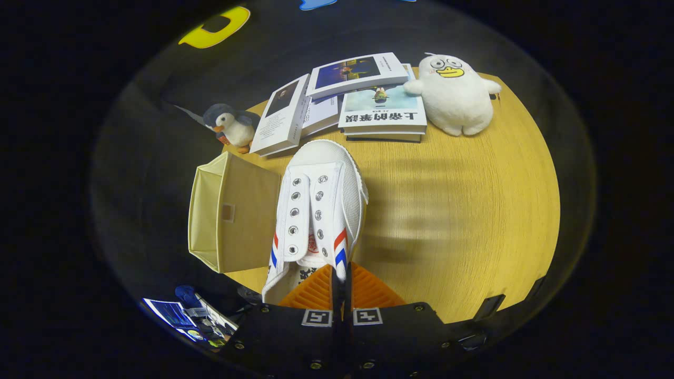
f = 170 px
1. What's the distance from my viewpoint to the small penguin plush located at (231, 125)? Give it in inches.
Its depth is about 16.0 in.
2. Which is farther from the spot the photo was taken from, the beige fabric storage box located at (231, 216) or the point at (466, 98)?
The beige fabric storage box located at (231, 216), by depth.
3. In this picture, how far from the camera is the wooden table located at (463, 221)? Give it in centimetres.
26.6 cm from the camera.
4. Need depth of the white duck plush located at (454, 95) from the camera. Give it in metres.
I'd estimate 0.198 m.
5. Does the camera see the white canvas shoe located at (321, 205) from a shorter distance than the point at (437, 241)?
Yes
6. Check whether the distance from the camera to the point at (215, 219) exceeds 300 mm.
Yes
